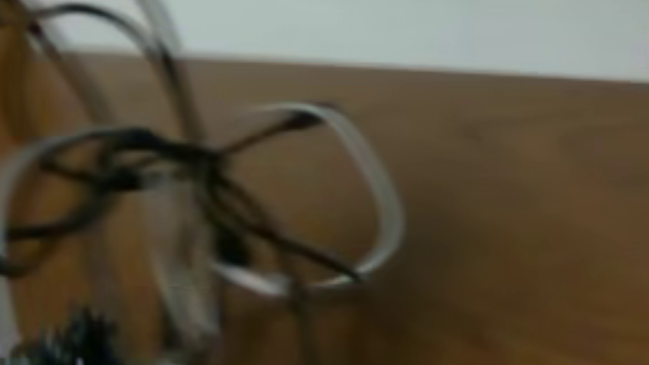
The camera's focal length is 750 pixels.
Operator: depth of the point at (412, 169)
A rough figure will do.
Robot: 0.57 meters.
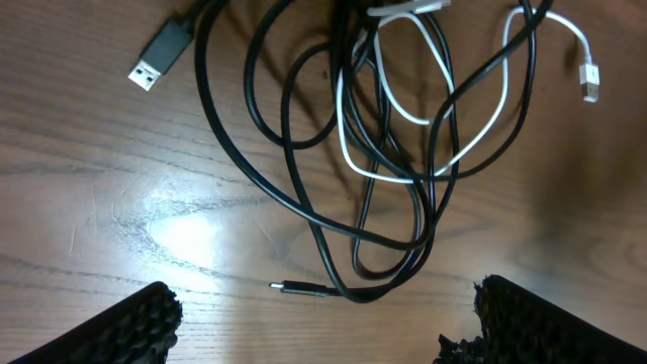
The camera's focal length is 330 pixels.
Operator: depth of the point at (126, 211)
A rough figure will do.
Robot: 0.20 meters.
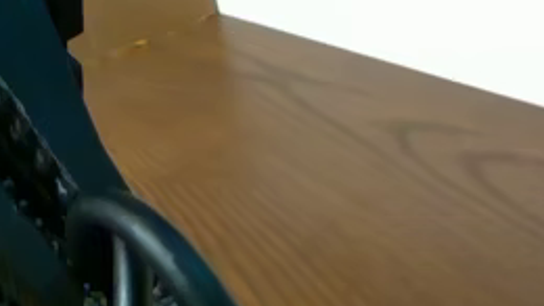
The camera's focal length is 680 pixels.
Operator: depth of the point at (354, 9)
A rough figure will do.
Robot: 0.84 meters.
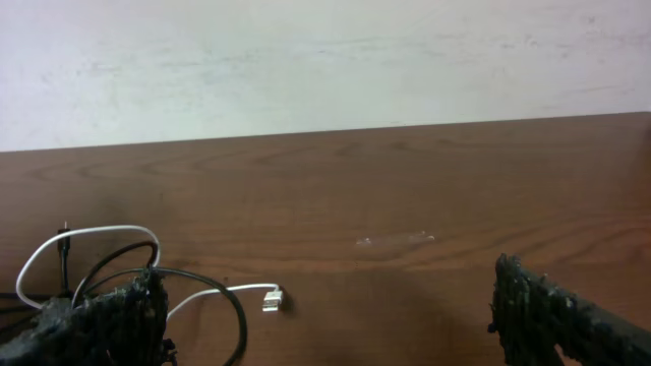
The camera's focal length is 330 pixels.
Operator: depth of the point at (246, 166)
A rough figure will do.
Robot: 0.53 meters.
